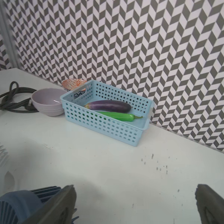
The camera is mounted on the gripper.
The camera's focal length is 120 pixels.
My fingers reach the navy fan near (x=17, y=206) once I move 123 mm to the left, 54 mm down and 18 mm forward.
